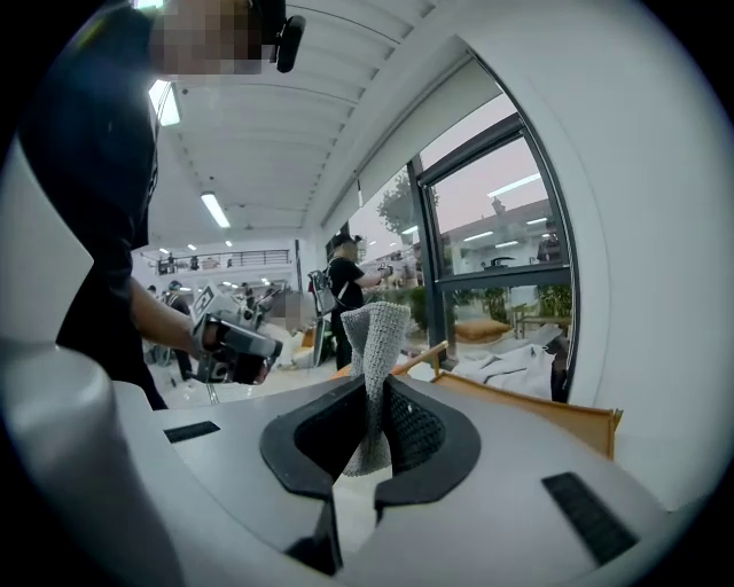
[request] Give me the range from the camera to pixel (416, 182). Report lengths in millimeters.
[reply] 1209mm
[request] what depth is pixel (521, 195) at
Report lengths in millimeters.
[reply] 689mm
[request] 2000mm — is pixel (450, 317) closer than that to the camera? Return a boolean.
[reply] true
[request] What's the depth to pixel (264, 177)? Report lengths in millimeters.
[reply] 1959mm
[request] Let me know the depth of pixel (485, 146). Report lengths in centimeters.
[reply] 72.2cm
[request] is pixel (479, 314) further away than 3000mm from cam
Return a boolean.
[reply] false
